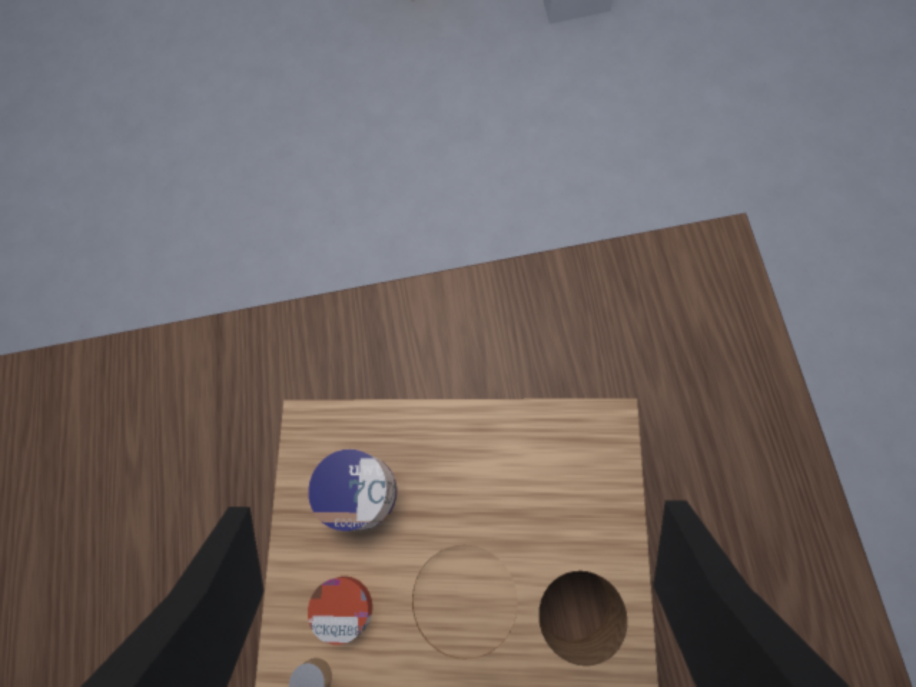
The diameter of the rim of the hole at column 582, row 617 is 4.2cm.
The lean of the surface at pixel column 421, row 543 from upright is 90 deg.
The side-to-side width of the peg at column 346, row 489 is 3.8cm.
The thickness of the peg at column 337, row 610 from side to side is 3.0cm.
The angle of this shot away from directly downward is 18 deg.
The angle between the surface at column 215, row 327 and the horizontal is 0 deg.
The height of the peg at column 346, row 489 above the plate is 2.7cm.
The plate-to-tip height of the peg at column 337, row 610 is 1.0cm.
